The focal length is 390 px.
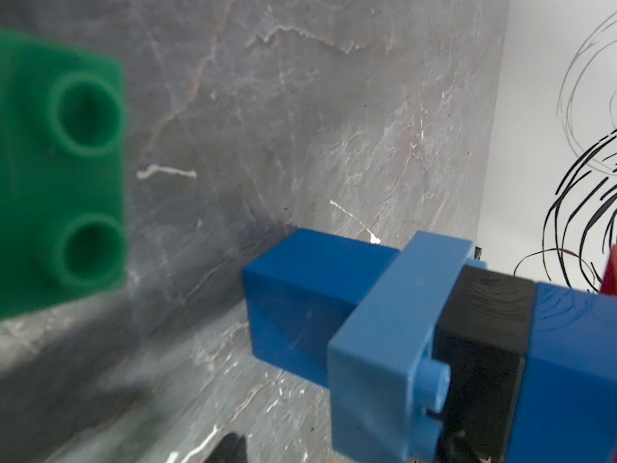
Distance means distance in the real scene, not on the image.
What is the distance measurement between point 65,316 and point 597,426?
10.5cm

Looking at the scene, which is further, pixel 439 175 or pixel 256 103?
pixel 439 175

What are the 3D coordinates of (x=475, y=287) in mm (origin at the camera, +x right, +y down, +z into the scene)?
(43, 13, 96)

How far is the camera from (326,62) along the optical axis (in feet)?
0.443

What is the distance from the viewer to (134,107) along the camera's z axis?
7.9 cm

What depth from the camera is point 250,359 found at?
0.127 metres

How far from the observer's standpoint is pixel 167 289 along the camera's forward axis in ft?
0.307

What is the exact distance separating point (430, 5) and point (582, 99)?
0.416 meters

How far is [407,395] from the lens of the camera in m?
0.078

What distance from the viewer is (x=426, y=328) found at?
85mm

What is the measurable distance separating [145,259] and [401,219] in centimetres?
17.8

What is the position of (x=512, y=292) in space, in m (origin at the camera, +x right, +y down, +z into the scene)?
(0.051, 0.014, 0.093)

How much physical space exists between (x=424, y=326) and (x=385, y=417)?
2.0 centimetres

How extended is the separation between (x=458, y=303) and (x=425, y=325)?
0.012 m

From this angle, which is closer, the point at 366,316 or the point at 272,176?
the point at 366,316

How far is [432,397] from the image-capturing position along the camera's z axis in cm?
7.8

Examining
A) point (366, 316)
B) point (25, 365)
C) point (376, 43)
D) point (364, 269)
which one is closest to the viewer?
point (25, 365)

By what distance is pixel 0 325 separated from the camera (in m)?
0.066

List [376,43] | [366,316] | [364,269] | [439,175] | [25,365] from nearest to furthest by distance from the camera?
[25,365] < [366,316] < [364,269] < [376,43] < [439,175]

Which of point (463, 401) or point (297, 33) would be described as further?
point (297, 33)

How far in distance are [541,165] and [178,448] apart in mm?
600

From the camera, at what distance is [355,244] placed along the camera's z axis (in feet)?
0.406

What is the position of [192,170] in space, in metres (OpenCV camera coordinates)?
(-0.027, -0.014, 0.094)
